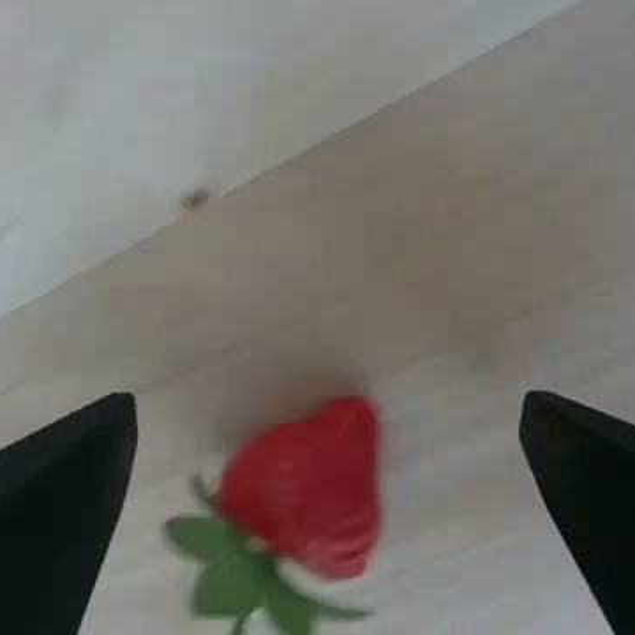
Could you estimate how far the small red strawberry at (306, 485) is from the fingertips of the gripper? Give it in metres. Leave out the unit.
0.016
